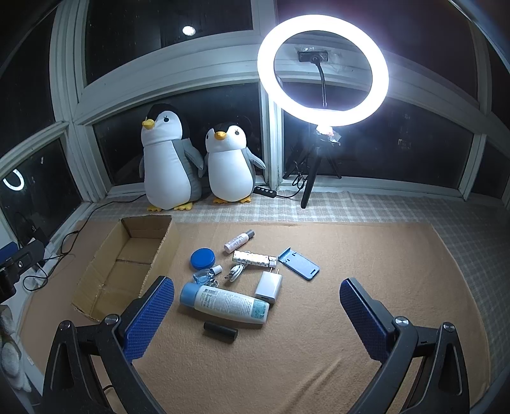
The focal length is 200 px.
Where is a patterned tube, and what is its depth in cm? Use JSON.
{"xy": [254, 258], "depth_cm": 36.1}
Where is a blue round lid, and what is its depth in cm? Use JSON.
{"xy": [202, 258], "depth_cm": 37.3}
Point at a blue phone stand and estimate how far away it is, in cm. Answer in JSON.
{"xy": [298, 263], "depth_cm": 36.1}
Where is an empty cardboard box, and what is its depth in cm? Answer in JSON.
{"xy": [95, 297], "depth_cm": 29.0}
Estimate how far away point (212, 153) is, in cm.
46.4
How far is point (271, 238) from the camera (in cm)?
42.2
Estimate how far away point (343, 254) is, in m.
0.372
